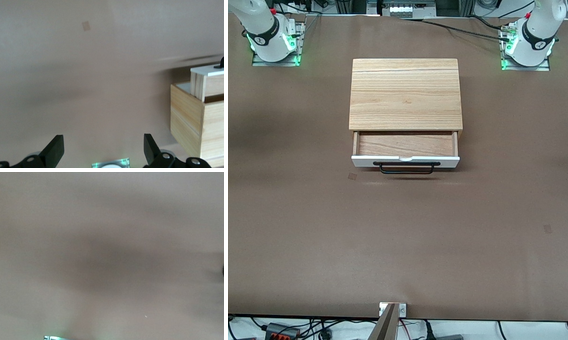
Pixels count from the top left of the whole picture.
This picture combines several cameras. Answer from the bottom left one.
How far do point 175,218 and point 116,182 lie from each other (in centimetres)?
15.9

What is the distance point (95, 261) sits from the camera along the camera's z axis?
577mm

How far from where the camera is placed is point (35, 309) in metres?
0.66

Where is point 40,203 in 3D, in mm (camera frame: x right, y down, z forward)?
(-166, -120, 522)

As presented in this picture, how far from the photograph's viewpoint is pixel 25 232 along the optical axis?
21.81 inches

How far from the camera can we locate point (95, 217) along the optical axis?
527 millimetres

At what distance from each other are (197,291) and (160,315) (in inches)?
5.05

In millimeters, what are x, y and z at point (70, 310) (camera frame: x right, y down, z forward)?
(-125, 162, 650)

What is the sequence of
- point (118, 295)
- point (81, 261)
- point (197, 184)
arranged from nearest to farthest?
point (197, 184) → point (81, 261) → point (118, 295)

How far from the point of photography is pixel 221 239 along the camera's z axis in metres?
0.53

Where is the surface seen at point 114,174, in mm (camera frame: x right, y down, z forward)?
(6, -176, 485)

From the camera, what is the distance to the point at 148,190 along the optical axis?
0.49 m

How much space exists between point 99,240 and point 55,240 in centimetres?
11.2

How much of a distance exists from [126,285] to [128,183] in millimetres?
265

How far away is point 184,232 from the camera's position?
1.734ft

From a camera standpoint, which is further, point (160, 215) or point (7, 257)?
point (7, 257)

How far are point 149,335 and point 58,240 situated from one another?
1.313ft

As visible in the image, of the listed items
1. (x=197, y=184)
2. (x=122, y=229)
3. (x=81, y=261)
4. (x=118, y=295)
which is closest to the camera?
(x=197, y=184)

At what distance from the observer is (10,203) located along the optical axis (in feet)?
1.73

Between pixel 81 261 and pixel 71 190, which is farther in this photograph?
pixel 81 261

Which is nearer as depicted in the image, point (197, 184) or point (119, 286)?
point (197, 184)

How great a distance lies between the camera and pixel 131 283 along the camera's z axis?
0.60 meters

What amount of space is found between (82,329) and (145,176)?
480mm
